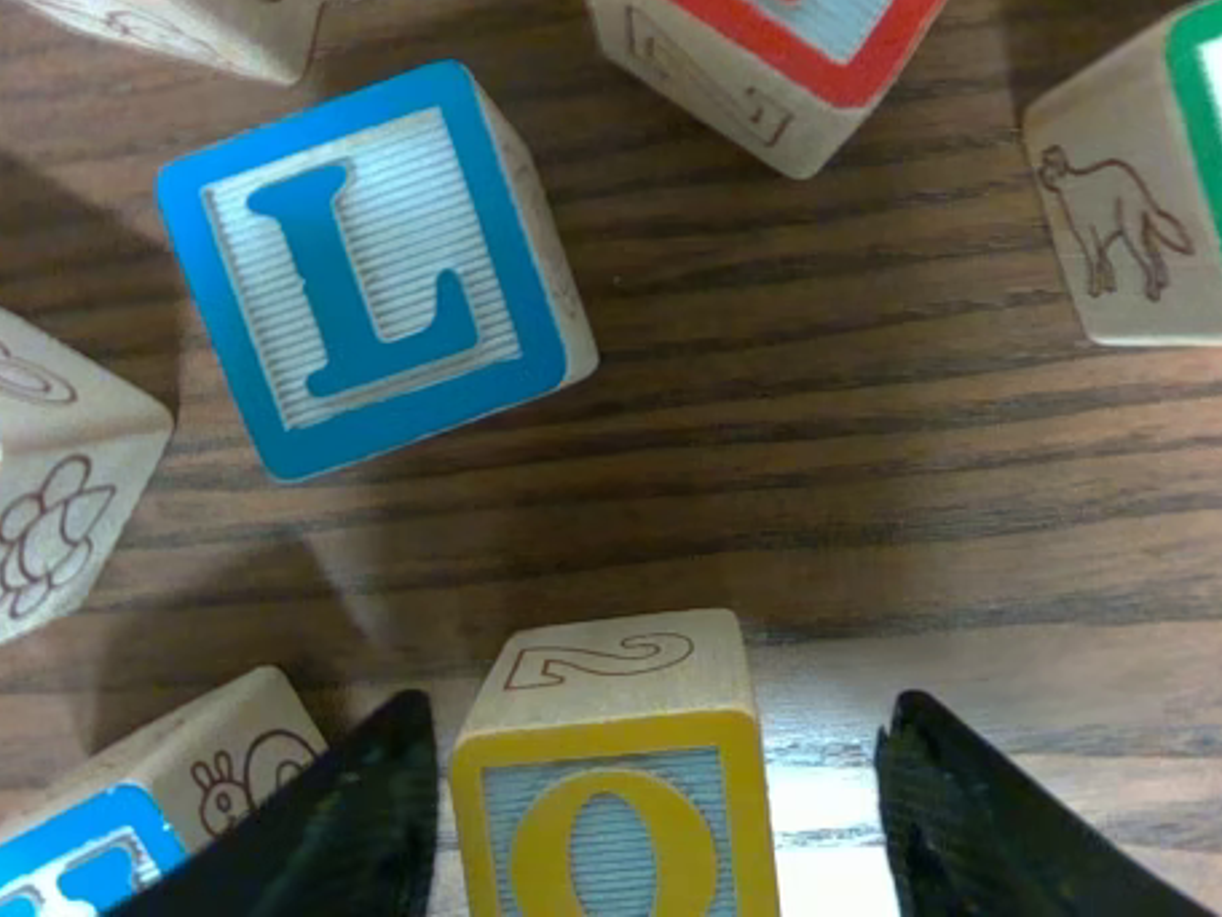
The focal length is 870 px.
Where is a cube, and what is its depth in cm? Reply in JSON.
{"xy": [363, 231], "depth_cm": 7.6}
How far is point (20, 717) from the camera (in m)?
0.11
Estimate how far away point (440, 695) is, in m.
0.11
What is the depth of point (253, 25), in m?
0.09
